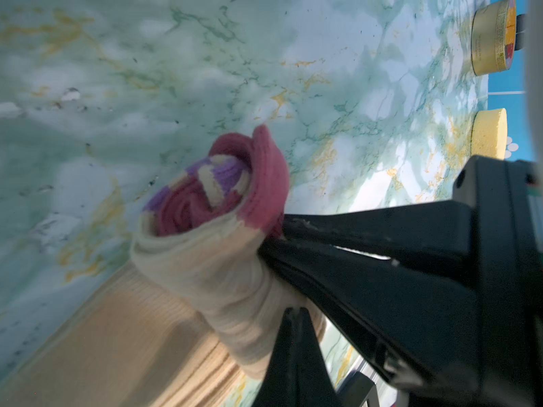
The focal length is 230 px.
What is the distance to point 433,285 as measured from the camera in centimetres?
5.8

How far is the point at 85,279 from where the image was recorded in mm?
91

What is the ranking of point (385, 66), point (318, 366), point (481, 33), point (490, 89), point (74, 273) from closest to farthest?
point (318, 366) → point (74, 273) → point (385, 66) → point (481, 33) → point (490, 89)

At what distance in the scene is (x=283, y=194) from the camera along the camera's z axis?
81mm

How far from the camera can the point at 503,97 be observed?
415 millimetres

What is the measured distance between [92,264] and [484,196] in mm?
135

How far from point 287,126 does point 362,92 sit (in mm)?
82

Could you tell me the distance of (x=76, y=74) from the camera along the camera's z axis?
8.0 centimetres

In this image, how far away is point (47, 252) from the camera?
8.4 cm

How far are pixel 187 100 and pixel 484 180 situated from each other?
0.380 ft

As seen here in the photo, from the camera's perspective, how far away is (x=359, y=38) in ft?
0.519

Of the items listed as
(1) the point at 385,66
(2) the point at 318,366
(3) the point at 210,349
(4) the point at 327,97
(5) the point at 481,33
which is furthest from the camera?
(5) the point at 481,33

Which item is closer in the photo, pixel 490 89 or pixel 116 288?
pixel 116 288

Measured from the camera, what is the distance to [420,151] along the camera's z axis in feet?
0.799

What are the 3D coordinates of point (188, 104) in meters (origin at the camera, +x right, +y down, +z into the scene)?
(-0.035, -0.041, 0.101)

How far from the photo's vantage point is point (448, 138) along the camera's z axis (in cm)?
29.2

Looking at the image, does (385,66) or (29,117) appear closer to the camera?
(29,117)

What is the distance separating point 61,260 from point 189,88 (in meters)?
0.075

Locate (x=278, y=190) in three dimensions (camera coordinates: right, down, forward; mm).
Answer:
(3, -5, 77)

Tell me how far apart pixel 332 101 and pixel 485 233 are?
4.71 inches

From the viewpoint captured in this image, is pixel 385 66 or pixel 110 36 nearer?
pixel 110 36

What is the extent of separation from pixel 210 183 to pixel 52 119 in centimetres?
5.4

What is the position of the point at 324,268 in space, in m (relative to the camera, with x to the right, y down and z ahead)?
(0.018, 0.020, 0.076)
